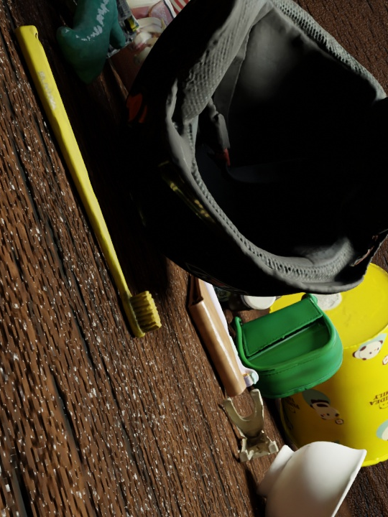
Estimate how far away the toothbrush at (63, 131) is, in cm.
38.2
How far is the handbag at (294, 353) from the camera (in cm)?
84.6
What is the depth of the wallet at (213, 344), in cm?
66.2
